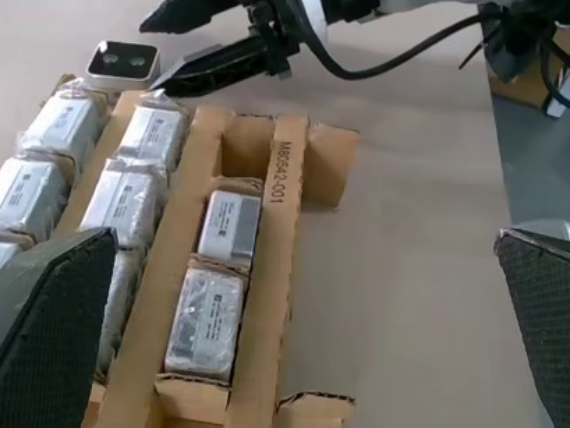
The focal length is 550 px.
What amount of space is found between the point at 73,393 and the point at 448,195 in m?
0.267

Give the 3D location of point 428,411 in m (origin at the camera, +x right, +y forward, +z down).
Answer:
(0.057, 0.222, 0.079)

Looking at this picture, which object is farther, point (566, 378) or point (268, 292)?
point (268, 292)

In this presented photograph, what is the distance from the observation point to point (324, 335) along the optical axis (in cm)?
24.1

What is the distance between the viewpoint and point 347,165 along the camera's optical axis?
11.12 inches

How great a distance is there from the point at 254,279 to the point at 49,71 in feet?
0.705

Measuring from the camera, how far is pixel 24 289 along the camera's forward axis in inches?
2.74

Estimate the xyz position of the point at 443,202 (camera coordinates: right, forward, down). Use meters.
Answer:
(0.087, 0.308, -0.006)

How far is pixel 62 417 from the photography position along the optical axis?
2.92 inches

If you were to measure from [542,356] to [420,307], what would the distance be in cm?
17.2

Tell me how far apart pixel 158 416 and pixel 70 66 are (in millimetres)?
243

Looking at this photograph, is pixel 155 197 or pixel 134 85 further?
pixel 134 85

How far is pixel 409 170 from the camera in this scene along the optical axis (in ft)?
1.059

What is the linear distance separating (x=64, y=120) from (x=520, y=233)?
0.762 feet

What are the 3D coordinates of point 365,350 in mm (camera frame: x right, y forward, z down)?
(34, 238, 59)

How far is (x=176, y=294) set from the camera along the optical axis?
0.216 m

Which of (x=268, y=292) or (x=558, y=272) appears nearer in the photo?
(x=558, y=272)

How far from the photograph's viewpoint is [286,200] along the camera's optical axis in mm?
250

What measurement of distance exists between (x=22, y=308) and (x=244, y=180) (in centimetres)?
19.3

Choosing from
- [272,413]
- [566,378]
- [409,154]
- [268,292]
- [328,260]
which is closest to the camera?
[566,378]

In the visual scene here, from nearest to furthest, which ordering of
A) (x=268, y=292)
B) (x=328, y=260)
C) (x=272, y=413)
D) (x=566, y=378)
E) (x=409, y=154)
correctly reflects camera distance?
(x=566, y=378)
(x=272, y=413)
(x=268, y=292)
(x=328, y=260)
(x=409, y=154)

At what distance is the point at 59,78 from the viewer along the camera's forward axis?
1.103 ft

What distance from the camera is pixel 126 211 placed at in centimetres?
23.2
